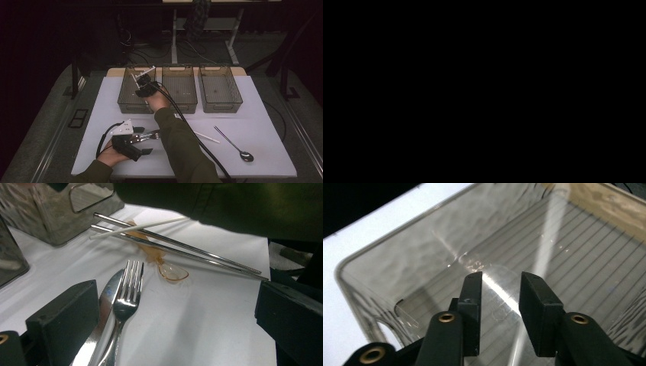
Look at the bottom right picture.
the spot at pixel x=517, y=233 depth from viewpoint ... 22 cm.
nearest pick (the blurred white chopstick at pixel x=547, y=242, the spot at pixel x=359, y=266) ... The spot at pixel x=359, y=266.
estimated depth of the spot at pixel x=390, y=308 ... 18 cm.
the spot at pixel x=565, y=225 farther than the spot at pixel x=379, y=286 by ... 7 cm.
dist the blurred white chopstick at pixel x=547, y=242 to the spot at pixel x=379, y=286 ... 17 cm.
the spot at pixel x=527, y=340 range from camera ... 17 cm.
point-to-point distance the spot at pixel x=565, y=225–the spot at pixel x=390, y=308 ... 21 cm.
